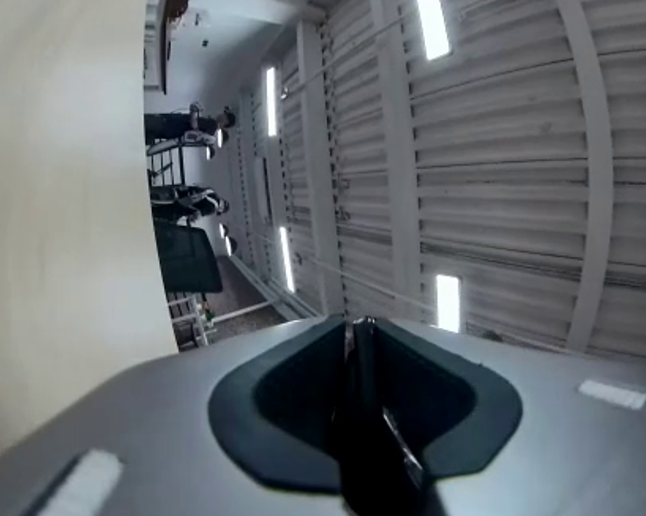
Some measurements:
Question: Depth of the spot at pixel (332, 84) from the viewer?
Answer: 2.96 m

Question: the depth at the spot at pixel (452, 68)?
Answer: 1.57 m

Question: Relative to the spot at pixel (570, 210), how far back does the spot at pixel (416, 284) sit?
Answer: 1.48 m

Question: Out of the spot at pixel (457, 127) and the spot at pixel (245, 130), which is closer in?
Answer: The spot at pixel (457, 127)

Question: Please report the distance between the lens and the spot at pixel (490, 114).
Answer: 1.48 m

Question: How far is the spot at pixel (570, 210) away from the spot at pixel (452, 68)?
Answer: 1.67 m

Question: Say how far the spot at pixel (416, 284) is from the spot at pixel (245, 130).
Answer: 4.89 m

